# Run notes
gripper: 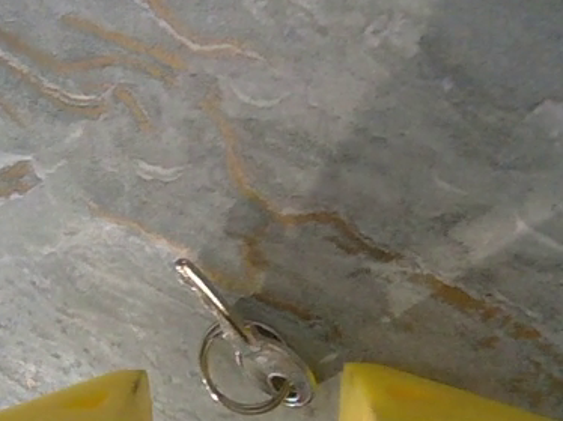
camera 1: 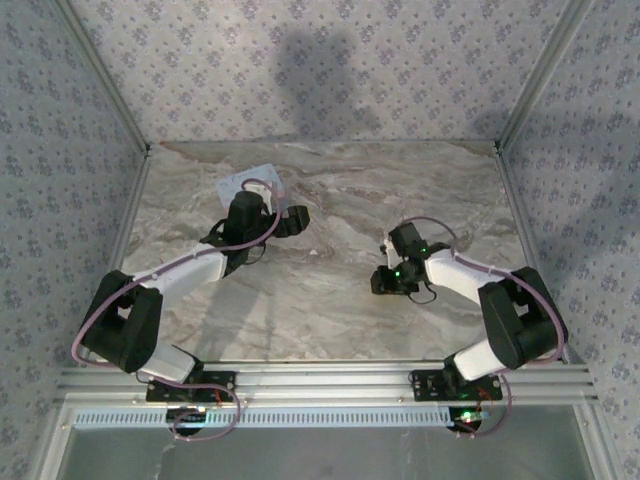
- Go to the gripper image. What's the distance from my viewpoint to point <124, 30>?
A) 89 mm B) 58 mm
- A
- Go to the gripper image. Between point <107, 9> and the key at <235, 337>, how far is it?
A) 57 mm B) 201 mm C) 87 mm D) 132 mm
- A
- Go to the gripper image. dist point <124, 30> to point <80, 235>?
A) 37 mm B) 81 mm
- A
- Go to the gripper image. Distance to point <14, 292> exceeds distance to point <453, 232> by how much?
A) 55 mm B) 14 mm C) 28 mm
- C
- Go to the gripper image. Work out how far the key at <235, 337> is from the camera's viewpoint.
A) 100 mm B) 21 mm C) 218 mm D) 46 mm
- A
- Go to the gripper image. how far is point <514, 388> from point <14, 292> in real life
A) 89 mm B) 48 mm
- A
